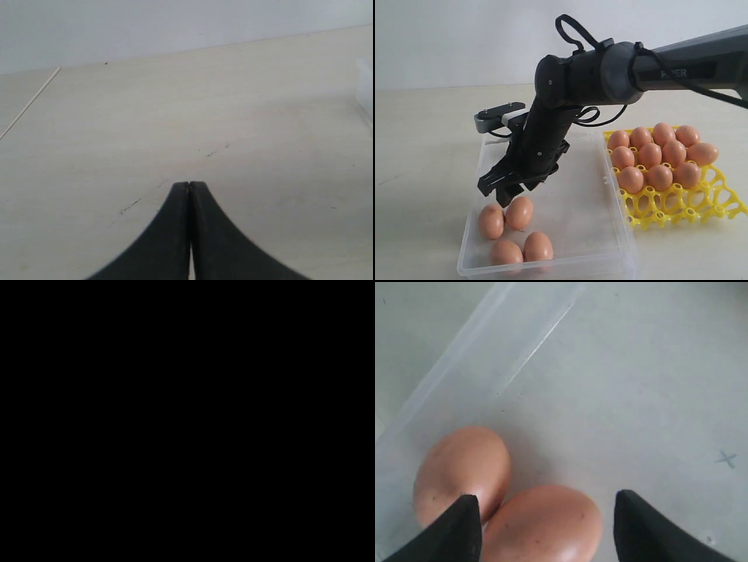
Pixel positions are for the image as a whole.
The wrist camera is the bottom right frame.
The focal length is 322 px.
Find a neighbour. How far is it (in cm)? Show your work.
Pixel: (462, 469)
Edges: (416, 480), (510, 471)
Size in pixels = sqrt((510 - 416)^2 + (480 - 471)^2) = 94 px
Physical size: about 4.2 cm
Depth = focal length * physical size / size in pixels = 322 * 4.2 / 94 = 14.4 cm
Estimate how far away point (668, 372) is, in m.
0.161
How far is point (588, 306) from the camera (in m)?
0.170
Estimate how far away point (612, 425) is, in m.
0.168
